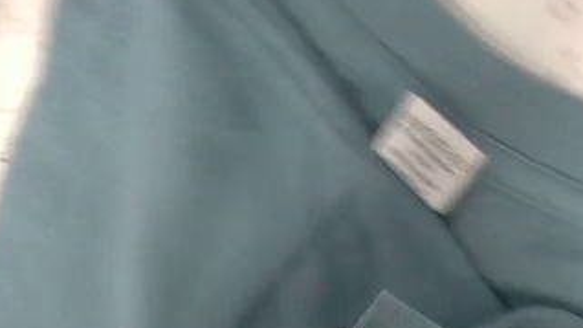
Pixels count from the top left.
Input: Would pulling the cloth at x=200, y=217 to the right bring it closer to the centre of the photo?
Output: yes
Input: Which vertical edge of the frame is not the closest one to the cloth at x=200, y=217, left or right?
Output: right
